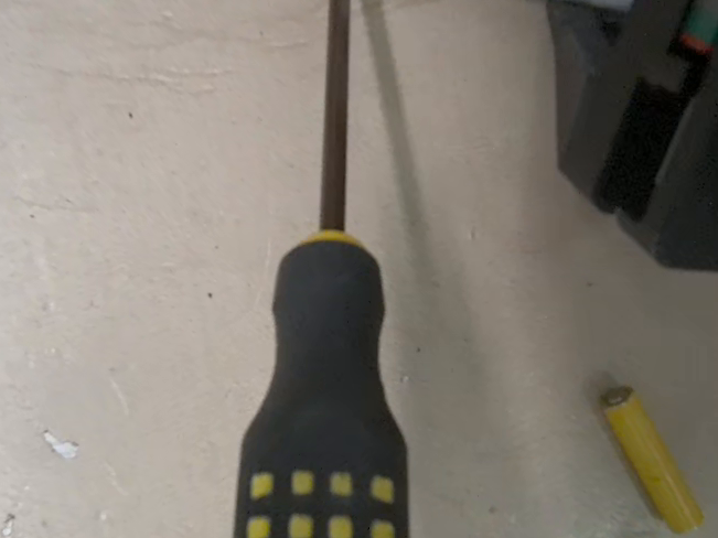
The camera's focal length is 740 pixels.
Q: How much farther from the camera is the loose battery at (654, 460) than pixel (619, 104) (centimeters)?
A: 8.0 cm
